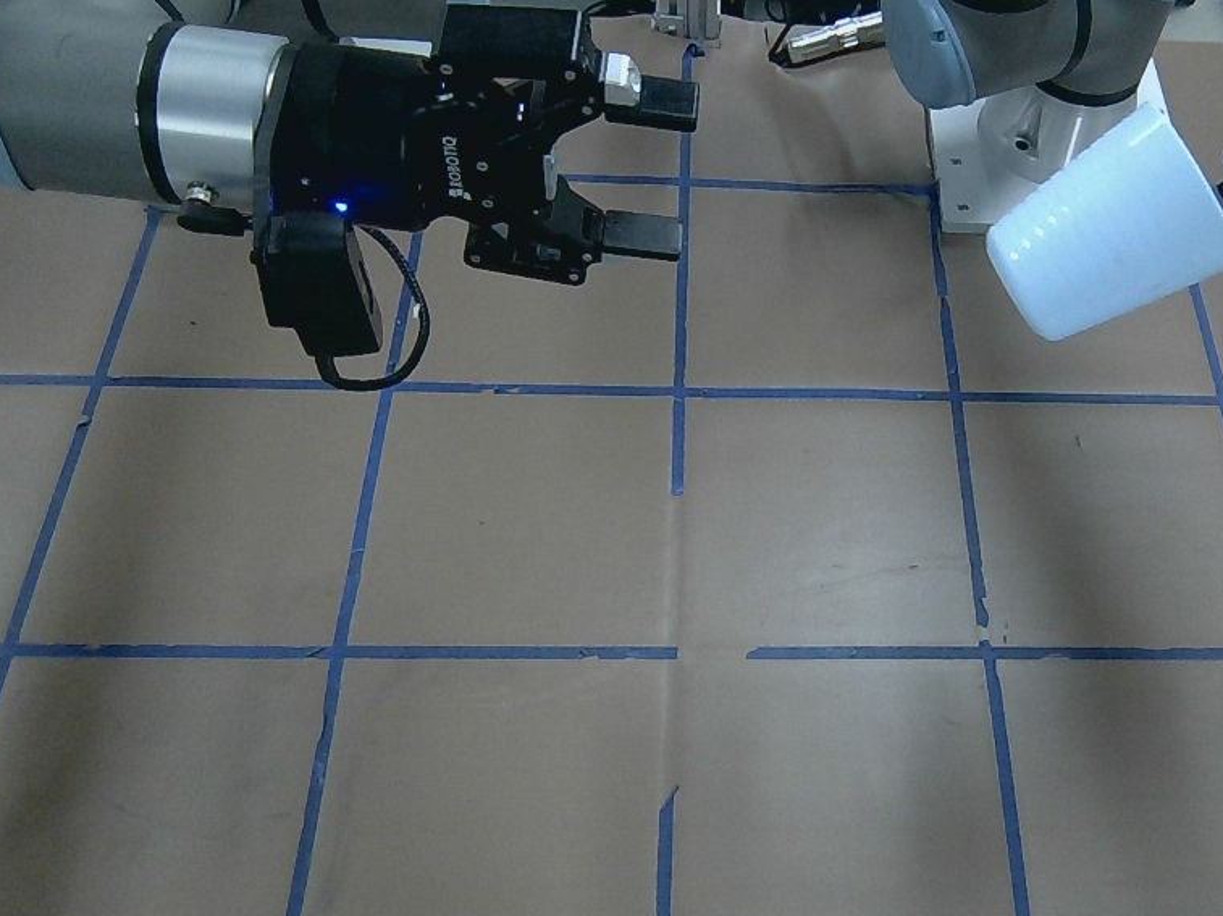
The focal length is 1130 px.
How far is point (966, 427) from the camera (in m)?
0.964
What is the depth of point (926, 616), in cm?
87.4
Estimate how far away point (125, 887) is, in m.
0.750
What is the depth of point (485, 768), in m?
0.802
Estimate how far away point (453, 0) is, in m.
0.923
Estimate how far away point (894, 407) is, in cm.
97.4
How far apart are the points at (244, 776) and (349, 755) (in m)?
0.073
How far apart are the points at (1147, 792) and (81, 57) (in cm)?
76.9
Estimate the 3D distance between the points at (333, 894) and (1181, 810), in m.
0.593
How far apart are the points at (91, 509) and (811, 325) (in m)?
0.610
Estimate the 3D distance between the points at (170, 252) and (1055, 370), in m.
0.802
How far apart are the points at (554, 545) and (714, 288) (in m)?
0.289
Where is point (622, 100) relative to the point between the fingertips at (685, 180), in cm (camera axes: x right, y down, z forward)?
-2.2, -1.7, -5.5
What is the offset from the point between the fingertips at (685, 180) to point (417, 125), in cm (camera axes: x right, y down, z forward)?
-10.9, -1.1, -4.2
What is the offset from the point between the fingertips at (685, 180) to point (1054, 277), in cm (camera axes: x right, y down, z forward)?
15.4, 5.3, -4.9
